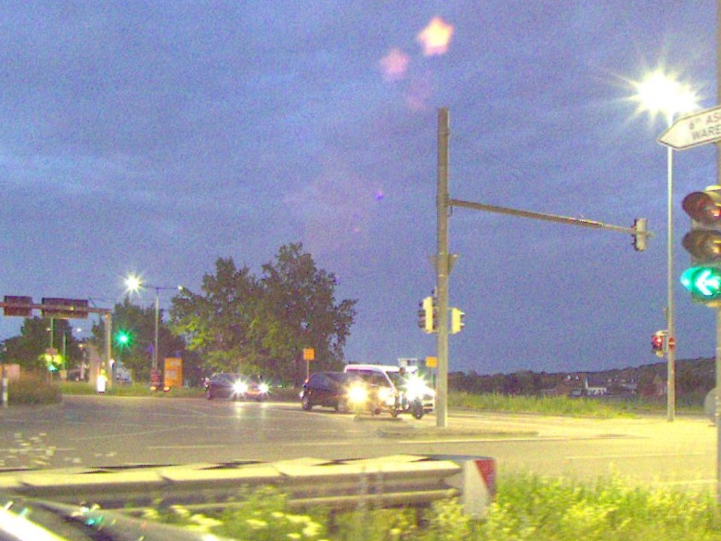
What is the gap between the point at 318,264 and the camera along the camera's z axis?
71.6 m

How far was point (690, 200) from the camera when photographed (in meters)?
9.78

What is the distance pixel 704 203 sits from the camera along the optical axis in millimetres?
9716

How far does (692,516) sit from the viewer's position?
8411 millimetres

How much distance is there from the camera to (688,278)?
31.9ft

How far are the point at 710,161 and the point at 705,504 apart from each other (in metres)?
3.58

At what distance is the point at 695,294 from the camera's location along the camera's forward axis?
9.75m

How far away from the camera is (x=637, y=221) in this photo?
29.3 metres

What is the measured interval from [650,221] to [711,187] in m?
20.1

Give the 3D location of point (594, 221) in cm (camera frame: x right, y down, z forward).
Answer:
(678, -129, 2766)

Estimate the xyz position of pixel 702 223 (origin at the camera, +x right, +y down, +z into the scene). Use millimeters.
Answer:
(3495, -435, 9785)

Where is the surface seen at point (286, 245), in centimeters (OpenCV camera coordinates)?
(-591, -171, 7134)

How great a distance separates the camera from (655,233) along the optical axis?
2932cm

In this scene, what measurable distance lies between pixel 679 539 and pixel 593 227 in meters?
20.2

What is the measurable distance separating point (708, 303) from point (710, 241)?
2.02 ft

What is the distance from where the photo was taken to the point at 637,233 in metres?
28.8

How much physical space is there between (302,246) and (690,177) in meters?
62.7
